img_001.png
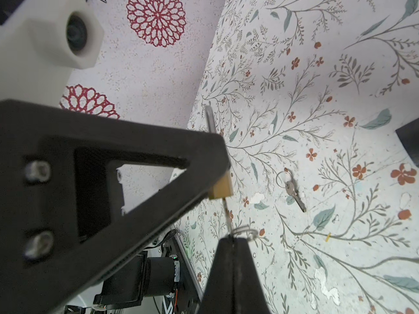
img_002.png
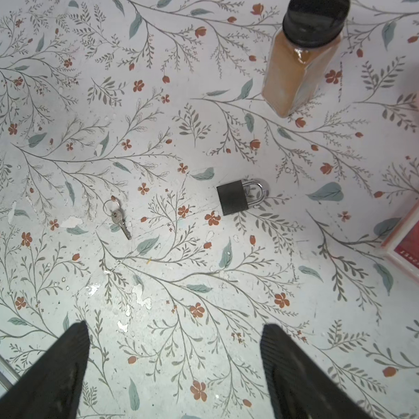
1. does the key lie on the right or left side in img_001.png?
Right.
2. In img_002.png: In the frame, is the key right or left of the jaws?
Left.
